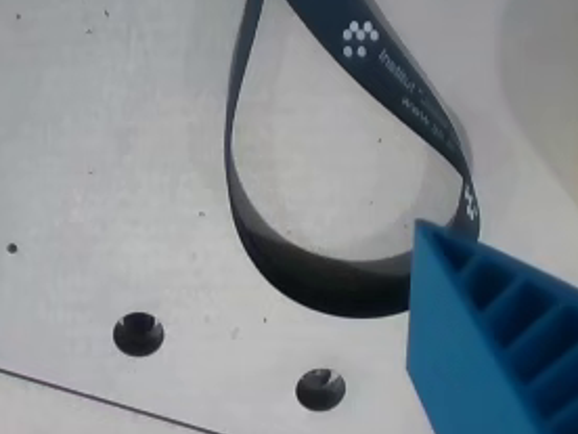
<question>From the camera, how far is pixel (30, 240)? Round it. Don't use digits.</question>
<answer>forty-four centimetres</answer>
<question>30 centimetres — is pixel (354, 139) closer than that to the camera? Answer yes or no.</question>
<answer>no</answer>
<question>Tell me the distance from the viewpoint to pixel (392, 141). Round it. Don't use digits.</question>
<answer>forty-four centimetres</answer>
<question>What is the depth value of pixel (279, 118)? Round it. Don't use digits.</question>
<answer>forty-three centimetres</answer>
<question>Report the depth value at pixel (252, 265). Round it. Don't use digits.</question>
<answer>forty-five centimetres</answer>
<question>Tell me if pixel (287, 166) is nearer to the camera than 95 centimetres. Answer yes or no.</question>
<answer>yes</answer>
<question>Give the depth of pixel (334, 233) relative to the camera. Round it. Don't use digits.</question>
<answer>forty-five centimetres</answer>
